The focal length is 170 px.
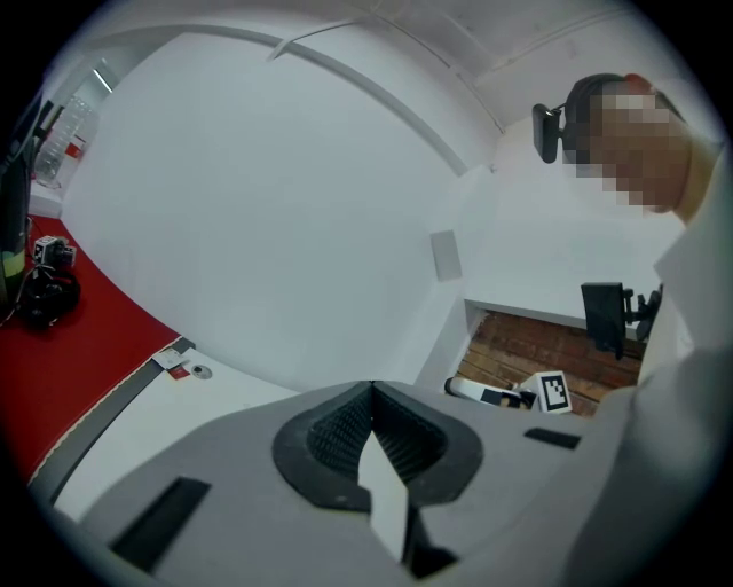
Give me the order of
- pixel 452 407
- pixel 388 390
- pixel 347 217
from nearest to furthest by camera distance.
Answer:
pixel 452 407
pixel 388 390
pixel 347 217

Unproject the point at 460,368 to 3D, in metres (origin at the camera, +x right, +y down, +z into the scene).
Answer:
(0.432, 0.346, 0.712)

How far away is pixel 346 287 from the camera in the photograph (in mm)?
664

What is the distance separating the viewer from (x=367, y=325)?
0.71 meters

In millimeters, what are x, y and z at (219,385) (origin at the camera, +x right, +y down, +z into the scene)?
(-443, 273, 384)

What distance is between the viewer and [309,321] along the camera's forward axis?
0.62 m

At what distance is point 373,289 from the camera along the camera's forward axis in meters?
0.71

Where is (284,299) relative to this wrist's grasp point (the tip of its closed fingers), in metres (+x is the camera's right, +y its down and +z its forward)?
(-0.305, -0.034, 0.469)

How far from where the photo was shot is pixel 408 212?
2.447ft

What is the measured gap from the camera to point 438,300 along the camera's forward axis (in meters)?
0.77

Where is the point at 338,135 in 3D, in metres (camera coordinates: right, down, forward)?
(-0.129, -0.693, 0.592)

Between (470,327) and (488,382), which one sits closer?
(488,382)

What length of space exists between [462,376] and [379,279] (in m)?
0.58

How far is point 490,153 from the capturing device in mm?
921

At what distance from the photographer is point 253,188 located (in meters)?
0.50

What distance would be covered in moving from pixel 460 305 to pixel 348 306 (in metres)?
0.49

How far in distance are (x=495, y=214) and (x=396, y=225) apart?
23.34 inches

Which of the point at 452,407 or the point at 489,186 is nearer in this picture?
the point at 452,407

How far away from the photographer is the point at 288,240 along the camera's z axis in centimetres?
56.8

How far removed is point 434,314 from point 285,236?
688mm

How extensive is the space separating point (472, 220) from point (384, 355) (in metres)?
0.76

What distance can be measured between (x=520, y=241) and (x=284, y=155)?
1052mm

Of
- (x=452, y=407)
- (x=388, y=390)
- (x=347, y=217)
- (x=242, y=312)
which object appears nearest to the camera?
(x=452, y=407)

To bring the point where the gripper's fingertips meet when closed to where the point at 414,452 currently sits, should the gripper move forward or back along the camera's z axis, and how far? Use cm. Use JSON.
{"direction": "back", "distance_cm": 4.4}

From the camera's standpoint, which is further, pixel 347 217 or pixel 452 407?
pixel 347 217

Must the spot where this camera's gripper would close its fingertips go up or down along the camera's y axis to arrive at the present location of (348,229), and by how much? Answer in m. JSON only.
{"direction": "up", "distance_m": 0.306}

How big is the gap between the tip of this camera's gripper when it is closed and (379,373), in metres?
0.71
